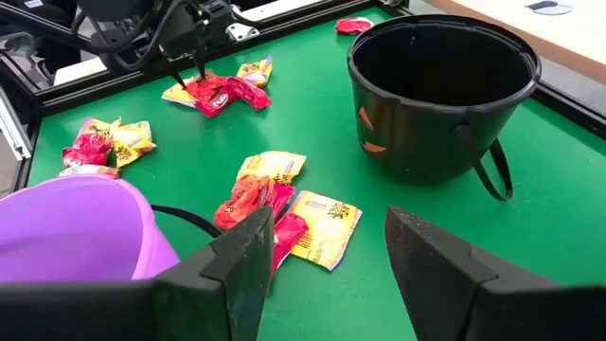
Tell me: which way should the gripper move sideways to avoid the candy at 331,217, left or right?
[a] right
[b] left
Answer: b
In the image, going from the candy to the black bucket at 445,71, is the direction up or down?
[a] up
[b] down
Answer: a
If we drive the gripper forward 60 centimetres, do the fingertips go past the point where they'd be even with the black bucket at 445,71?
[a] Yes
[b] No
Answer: a
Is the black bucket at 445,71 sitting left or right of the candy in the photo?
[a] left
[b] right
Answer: b
